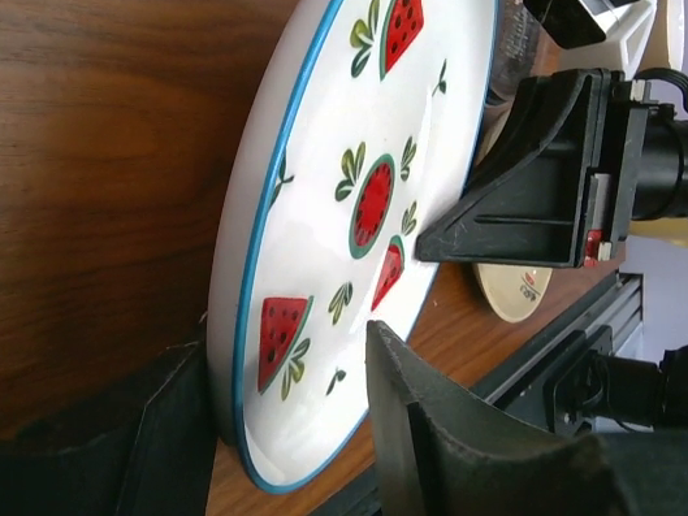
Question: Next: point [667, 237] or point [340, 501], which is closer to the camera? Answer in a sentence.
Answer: When point [667, 237] and point [340, 501] are compared by distance to the camera, the closer is point [340, 501].

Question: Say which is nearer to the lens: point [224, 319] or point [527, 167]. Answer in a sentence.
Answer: Between point [224, 319] and point [527, 167], the lens is nearest to point [224, 319].

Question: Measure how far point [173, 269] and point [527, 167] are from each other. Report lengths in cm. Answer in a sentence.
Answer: Taking depth into account, point [173, 269] and point [527, 167] are 18.5 cm apart.

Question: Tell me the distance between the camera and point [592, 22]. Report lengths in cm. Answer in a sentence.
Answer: Seen from the camera, point [592, 22] lies at a depth of 26.2 cm.

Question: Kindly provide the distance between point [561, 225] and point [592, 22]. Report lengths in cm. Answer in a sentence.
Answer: A string stretched from point [561, 225] to point [592, 22] would measure 10.6 cm.

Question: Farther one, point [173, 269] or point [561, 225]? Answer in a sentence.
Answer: Of point [173, 269] and point [561, 225], the more remote from the camera is point [561, 225].

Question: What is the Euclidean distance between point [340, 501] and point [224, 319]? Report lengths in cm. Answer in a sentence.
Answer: The vector from point [340, 501] to point [224, 319] has a length of 18.8 cm.

